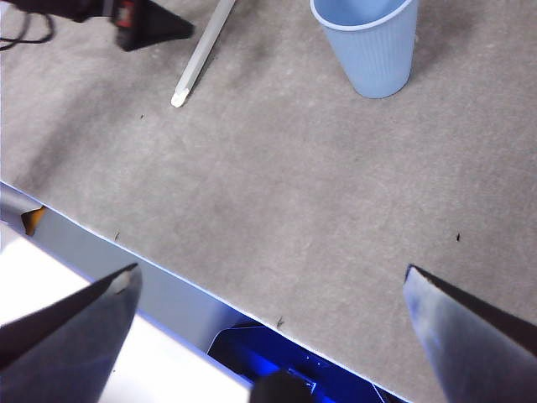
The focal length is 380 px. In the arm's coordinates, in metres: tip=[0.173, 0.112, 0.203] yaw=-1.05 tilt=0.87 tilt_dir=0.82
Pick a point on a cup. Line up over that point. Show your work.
Cup: at (369, 47)
Spot straight below the gripper: (354, 335)
Offset right in the picture ≈ 0.041 m
Offset up in the picture ≈ 0.199 m
Picture right, in the arm's axes = (cos(yaw), sin(yaw)) = (cos(-1.05), sin(-1.05)) = (0.498, -0.867)
Picture up, in the arm's axes = (-sin(yaw), cos(yaw)) = (0.867, 0.498)
Move = offset right · picture right + offset up · picture up = 0.041 · (0.498, -0.867) + 0.199 · (0.867, 0.498) = (0.193, 0.064) m
Target = tip + move = (0.173, 0.112) + (0.193, 0.064) = (0.366, 0.176) m
Length of the move = √(0.193² + 0.064²) = 0.203 m
Lined up already (within 0.02 m)? 0.203 ≥ 0.02, so no
